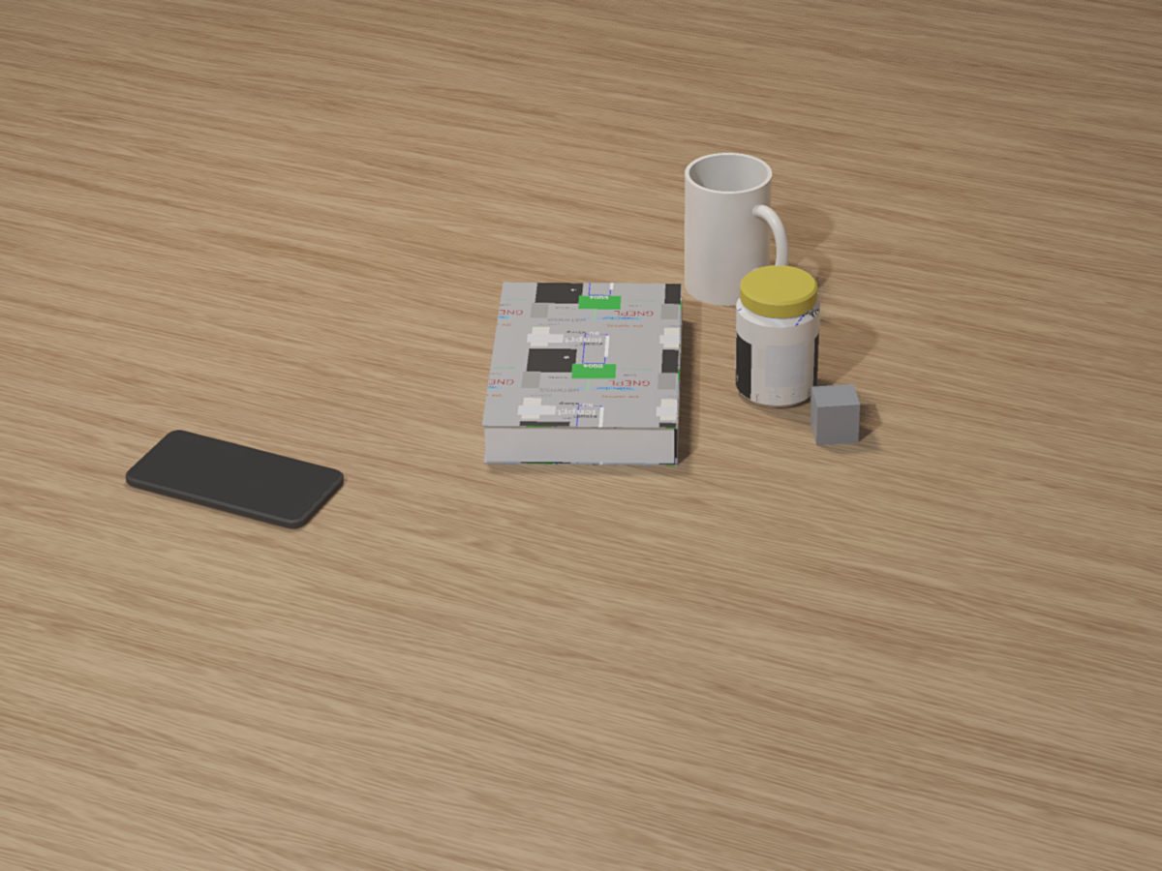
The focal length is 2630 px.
the point at <566, 314> z distance from camera:
6.9 feet.
measured depth of the jar at <777, 336>:
6.6 feet.
Distance (the block at <835, 414>, the phone at <235, 478>):
1.5 feet.
the block at <835, 414> camera range:
6.5 feet.
the phone at <235, 478> depth (from camera):
6.4 feet.
the point at <730, 304> camera range:
7.1 feet.
the point at <1129, 18> or the point at <679, 363> in front:
The point at <679, 363>.
